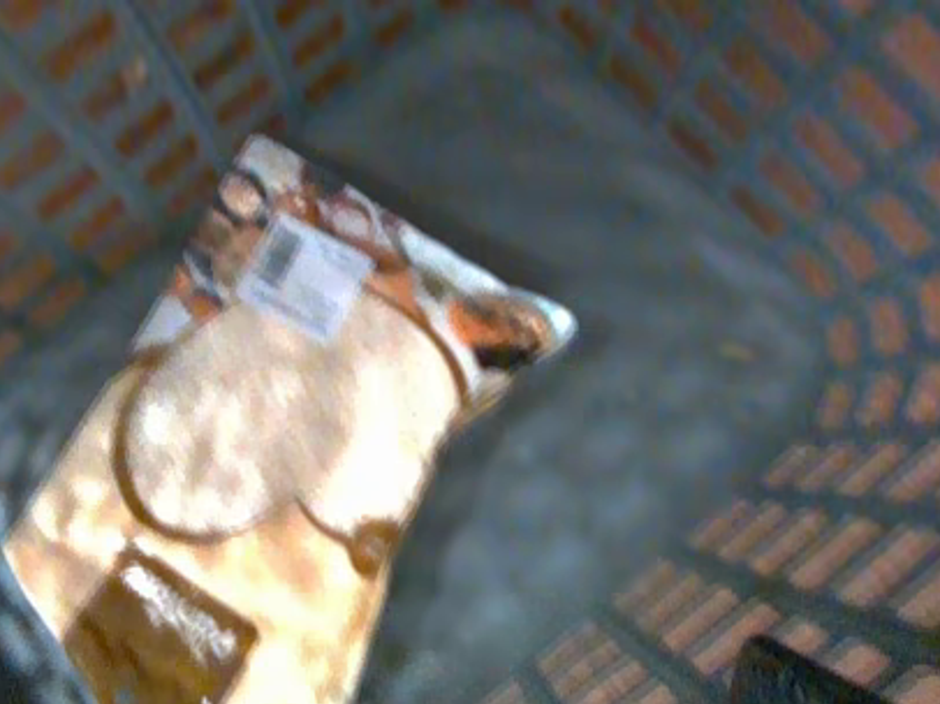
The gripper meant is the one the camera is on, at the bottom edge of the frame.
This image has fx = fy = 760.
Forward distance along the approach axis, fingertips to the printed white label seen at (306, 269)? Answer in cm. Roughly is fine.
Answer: 23 cm
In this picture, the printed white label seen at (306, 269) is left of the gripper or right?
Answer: Left
